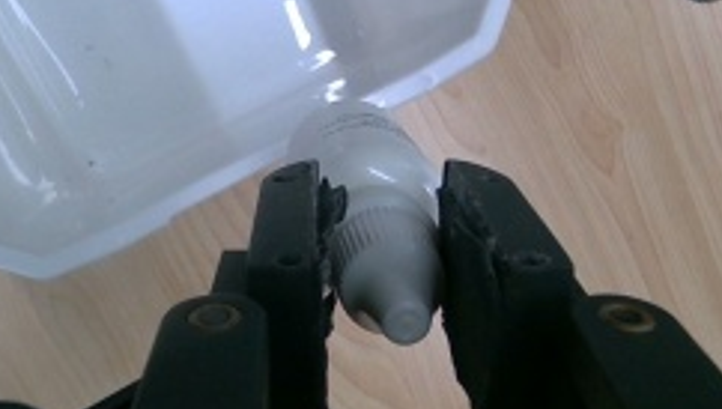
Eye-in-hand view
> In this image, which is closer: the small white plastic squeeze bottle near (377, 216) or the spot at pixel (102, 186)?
The small white plastic squeeze bottle near (377, 216)
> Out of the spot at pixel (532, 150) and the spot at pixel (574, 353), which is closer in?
The spot at pixel (574, 353)
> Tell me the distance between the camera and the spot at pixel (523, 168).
352 millimetres
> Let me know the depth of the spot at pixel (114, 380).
318 millimetres
